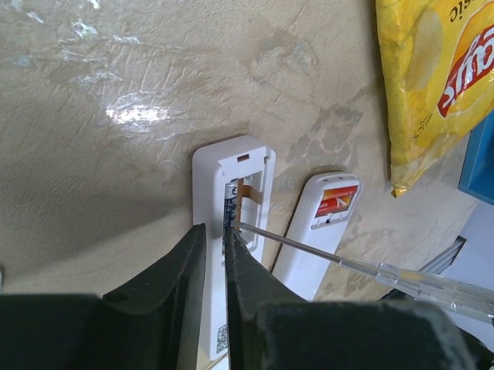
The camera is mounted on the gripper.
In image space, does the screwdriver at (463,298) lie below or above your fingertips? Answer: below
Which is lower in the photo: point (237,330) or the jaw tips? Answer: point (237,330)
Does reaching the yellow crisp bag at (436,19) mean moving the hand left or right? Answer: right
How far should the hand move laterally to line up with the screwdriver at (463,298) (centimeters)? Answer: 9.1 centimeters to the right
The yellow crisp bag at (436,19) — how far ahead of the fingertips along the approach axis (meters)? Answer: 0.122 meters
